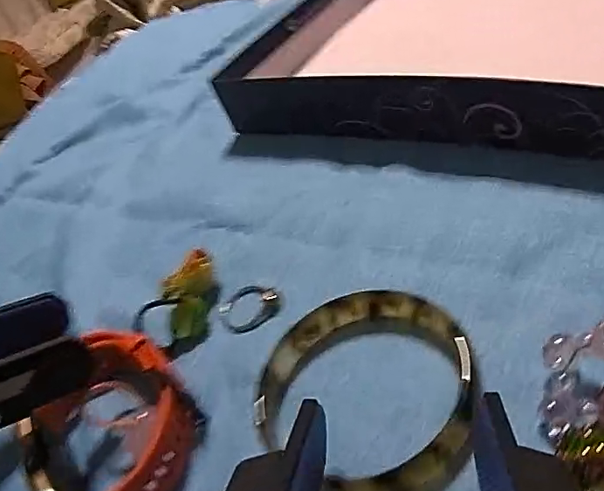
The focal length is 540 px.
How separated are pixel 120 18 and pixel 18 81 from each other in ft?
4.39

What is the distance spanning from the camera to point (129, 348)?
0.543 ft

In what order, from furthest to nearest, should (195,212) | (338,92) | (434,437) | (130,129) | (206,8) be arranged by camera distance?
(206,8) → (130,129) → (195,212) → (338,92) → (434,437)

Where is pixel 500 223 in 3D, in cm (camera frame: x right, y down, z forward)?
(6.4, -0.8, 16.5)

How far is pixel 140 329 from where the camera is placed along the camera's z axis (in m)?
0.20

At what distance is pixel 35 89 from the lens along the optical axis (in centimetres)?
184.5

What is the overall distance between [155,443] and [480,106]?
15.3cm

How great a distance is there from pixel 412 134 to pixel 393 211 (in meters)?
0.04

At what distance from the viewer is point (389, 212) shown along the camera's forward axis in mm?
188

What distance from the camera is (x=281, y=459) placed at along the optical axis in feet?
0.31

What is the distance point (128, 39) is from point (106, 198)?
0.32 meters

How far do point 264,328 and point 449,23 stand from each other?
0.21m

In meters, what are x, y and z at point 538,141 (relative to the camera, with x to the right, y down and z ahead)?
(0.084, -0.039, 0.177)

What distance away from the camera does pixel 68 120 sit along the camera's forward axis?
402 mm

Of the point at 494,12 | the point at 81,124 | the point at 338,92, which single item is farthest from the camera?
the point at 81,124

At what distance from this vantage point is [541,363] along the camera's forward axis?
0.415 ft

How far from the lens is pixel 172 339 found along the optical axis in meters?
0.19

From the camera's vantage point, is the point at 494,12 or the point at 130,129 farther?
the point at 130,129

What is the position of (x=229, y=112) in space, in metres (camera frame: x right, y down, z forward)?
(-0.038, -0.067, 0.263)

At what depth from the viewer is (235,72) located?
0.27m

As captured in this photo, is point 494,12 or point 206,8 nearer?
point 494,12

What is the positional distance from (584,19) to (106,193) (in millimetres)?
274

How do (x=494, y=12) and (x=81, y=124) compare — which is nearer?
(x=494, y=12)
